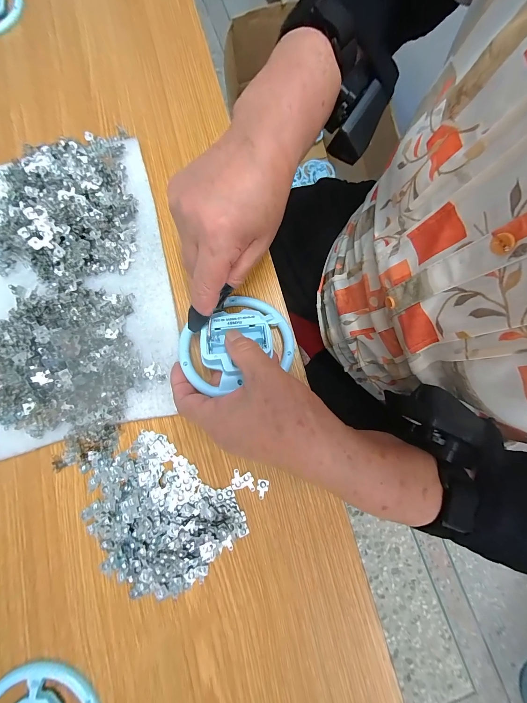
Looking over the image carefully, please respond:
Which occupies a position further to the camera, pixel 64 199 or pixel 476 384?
pixel 64 199

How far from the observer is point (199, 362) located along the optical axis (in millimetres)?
262

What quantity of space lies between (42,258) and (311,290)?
339 millimetres

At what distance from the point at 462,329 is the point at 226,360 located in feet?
0.59

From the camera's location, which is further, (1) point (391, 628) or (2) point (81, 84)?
(1) point (391, 628)

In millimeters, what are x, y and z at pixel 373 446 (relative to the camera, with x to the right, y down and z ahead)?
(73, 63, 180)

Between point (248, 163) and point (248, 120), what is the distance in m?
0.03

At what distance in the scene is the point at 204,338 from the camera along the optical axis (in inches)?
9.20

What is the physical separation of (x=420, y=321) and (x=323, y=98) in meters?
0.19

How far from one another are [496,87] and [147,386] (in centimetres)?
31.3

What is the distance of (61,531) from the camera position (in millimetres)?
241

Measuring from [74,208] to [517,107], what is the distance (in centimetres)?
33.1

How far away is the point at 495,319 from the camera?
0.18 meters

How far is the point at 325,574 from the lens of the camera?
0.23m

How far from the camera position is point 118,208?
0.28m

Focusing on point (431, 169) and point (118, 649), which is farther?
point (118, 649)

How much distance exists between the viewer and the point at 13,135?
0.33 metres

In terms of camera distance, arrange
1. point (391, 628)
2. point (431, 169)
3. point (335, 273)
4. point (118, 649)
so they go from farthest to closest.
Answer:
point (391, 628), point (335, 273), point (118, 649), point (431, 169)

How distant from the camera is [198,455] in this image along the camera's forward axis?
0.815 ft

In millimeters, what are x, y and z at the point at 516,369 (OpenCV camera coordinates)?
(165, 11, 176)

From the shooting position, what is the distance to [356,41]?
0.686 ft

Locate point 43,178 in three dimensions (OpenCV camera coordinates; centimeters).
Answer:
(-20.7, -16.3, 25.5)

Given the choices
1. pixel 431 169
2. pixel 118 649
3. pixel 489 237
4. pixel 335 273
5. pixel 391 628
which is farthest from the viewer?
pixel 391 628
